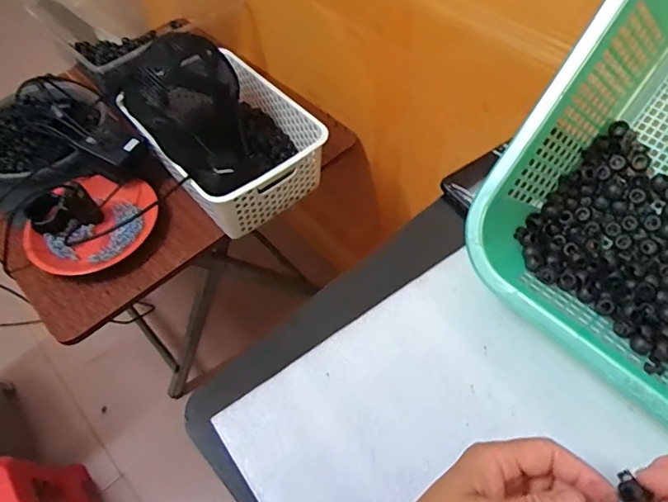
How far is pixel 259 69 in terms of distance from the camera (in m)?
1.055

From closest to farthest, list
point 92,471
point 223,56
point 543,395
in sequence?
point 543,395 < point 223,56 < point 92,471

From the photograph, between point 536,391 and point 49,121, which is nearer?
point 536,391

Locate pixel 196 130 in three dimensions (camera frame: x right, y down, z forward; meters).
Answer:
(-0.219, -0.192, 0.813)

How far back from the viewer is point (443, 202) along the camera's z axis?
52.8 centimetres

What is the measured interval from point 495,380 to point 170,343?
3.047ft

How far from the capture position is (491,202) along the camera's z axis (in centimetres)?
41.7

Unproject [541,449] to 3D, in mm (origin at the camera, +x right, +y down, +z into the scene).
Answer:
(123, 117, 302)

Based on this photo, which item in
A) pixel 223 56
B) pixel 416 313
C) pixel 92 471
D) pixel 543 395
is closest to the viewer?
pixel 543 395

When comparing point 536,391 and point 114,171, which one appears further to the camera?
point 114,171

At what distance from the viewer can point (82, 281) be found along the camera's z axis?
75.9 cm

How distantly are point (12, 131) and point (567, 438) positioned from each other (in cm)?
99.0

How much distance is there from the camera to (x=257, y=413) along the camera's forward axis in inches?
15.98

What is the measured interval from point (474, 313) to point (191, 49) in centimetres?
64.2

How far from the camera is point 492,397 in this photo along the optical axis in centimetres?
40.4

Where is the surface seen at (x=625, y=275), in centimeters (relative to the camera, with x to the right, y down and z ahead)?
(24.2, 2.0, 42.3)

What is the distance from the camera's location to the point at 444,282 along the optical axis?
1.535 feet

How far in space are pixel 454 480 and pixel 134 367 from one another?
3.895ft

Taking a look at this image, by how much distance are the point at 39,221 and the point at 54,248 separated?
0.053 metres

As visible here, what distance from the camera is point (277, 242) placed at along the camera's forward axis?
3.555 feet

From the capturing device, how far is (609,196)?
0.440 meters

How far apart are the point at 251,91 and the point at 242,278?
41.6 centimetres

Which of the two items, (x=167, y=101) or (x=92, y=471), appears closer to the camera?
(x=167, y=101)
